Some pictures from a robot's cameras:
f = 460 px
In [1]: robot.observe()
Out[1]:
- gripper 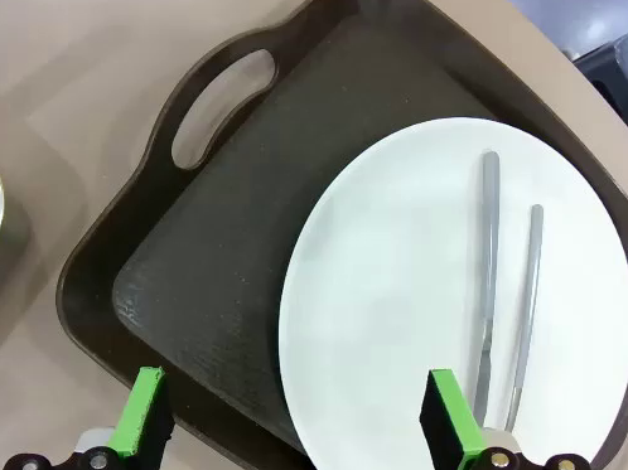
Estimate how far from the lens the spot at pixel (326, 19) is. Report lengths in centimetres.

Approx. 28.0 centimetres.

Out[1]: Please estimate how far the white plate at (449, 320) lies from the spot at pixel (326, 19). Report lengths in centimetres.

Approx. 20.8 centimetres.

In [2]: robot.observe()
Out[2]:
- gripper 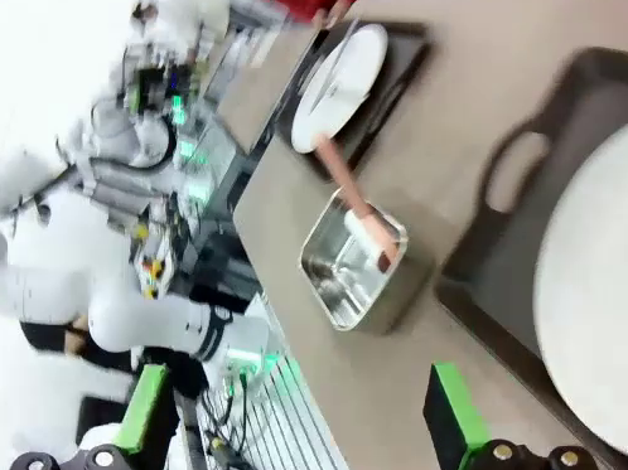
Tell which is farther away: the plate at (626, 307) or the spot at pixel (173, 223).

The spot at pixel (173, 223).

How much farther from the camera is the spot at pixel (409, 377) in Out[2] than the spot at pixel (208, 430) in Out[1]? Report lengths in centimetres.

22.4 centimetres.

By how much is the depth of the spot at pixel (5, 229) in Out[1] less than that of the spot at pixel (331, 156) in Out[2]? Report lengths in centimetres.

23.8 centimetres.

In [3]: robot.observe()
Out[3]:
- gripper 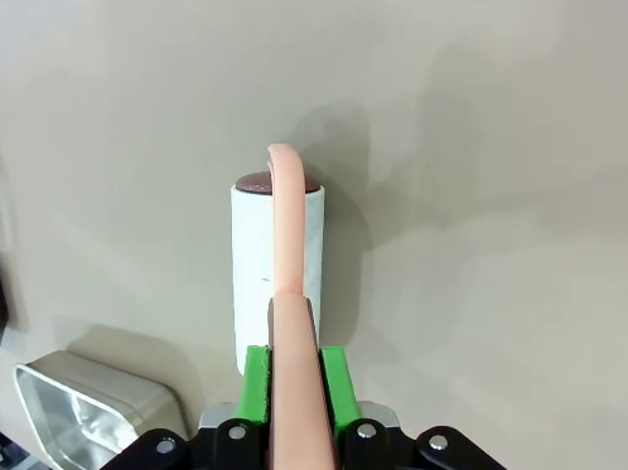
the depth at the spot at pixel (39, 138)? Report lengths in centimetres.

Approx. 33.0 centimetres.

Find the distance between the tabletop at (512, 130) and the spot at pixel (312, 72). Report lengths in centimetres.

Approx. 10.2 centimetres.

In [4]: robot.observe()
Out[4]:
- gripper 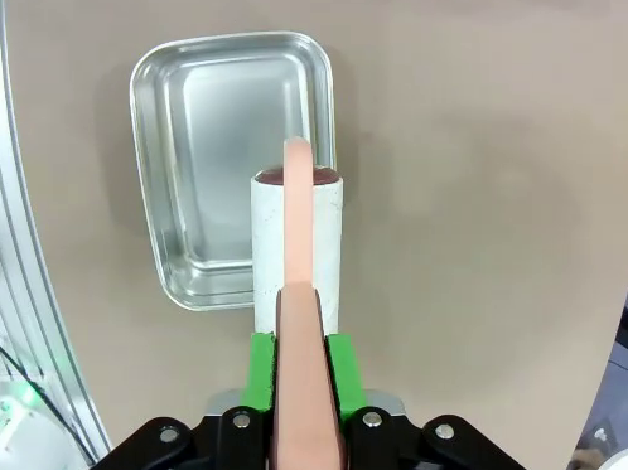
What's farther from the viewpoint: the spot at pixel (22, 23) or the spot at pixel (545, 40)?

The spot at pixel (545, 40).

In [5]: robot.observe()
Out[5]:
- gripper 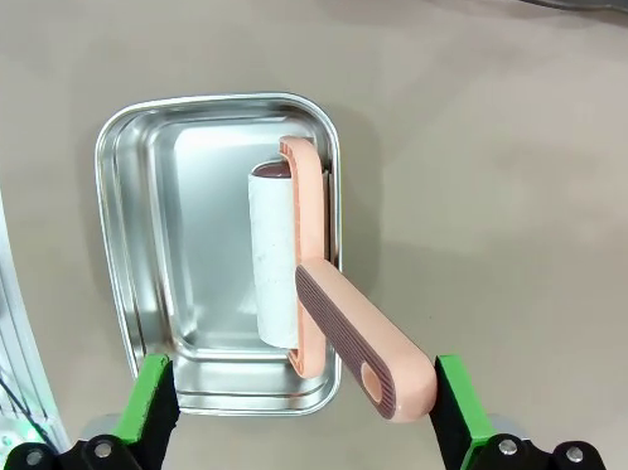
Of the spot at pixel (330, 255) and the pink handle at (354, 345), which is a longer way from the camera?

The spot at pixel (330, 255).

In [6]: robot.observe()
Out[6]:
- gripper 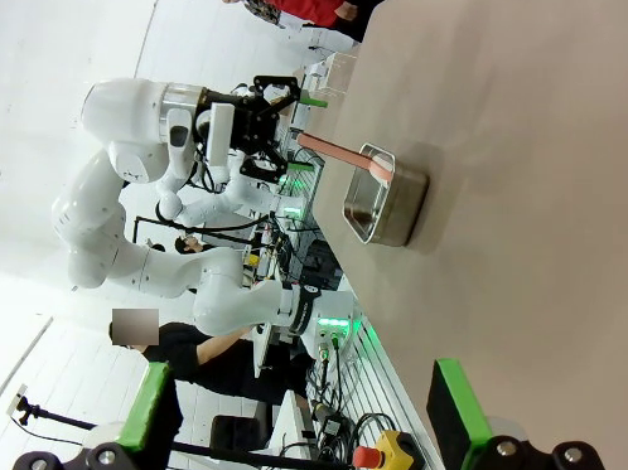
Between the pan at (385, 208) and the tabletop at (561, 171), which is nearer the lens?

The tabletop.

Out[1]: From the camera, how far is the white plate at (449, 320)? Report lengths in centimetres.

Approx. 26.7 centimetres.

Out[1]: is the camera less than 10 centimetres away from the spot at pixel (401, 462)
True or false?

False.

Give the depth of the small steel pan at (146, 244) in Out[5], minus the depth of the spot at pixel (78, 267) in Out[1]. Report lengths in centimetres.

6.1 centimetres.

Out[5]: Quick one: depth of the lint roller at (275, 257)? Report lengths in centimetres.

Approx. 24.4 centimetres.

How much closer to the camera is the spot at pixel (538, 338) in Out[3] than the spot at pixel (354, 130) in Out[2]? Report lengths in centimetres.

52.0 centimetres.

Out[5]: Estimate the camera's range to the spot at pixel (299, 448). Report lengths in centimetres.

Approx. 34.1 centimetres.

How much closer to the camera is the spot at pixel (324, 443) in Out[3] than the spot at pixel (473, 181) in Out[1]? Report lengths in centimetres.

17.9 centimetres.

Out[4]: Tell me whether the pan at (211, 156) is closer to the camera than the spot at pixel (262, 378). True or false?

False.

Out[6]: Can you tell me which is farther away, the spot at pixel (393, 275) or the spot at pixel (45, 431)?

The spot at pixel (45, 431).

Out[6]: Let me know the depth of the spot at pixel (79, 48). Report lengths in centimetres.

Approx. 375.8 centimetres.

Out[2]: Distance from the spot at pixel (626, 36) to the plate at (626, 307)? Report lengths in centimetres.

Approx. 26.9 centimetres.

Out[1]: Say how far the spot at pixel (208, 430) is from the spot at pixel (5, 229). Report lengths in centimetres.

Approx. 15.6 centimetres.

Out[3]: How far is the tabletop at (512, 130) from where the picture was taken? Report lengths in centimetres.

Approx. 19.1 centimetres.

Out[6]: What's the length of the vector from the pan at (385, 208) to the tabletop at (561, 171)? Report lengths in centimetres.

Approx. 25.9 centimetres.

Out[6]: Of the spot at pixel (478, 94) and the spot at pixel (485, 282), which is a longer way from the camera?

The spot at pixel (478, 94).

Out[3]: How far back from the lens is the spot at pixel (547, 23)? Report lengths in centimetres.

Approx. 17.1 centimetres.

